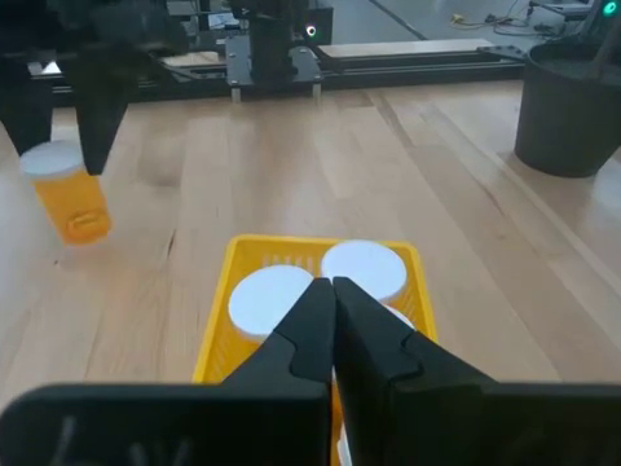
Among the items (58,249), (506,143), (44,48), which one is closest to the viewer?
(44,48)

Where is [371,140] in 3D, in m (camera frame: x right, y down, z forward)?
(0.068, -0.103, 0.473)

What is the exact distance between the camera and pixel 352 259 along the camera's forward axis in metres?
0.22

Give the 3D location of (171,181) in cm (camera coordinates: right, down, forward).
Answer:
(-13.5, -5.0, 40.3)

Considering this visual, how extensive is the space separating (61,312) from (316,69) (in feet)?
1.42

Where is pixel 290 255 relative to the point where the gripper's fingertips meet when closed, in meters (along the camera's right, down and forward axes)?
(-0.019, -0.005, 0.153)

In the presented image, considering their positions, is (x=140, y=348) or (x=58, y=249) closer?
(x=140, y=348)

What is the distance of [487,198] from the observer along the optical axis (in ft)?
1.29

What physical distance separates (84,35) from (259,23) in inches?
12.08

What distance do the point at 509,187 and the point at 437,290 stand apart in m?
0.17

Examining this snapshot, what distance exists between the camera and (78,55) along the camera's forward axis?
0.817 feet

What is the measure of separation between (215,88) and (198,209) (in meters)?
0.25

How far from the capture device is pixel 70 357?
0.25 m

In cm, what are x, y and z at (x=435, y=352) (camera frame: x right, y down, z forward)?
(2.0, 1.9, 6.8)

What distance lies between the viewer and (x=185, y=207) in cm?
37.1

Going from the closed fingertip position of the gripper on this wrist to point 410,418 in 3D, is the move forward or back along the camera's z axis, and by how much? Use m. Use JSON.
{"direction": "back", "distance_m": 0.056}

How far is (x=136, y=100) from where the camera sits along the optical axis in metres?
0.54

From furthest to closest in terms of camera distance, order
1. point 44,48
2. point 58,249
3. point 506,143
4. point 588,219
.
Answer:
point 506,143
point 588,219
point 58,249
point 44,48

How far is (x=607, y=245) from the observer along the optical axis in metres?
0.35

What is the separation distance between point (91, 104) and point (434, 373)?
0.28m

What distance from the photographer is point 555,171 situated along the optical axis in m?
0.42

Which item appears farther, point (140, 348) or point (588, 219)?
point (588, 219)

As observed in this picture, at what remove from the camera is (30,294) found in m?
0.29

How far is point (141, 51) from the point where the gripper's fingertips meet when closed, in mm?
221

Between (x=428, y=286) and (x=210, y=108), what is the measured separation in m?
0.37

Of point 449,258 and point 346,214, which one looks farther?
point 346,214

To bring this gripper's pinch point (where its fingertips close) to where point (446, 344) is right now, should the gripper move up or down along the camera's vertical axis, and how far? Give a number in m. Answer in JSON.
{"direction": "down", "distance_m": 0.052}
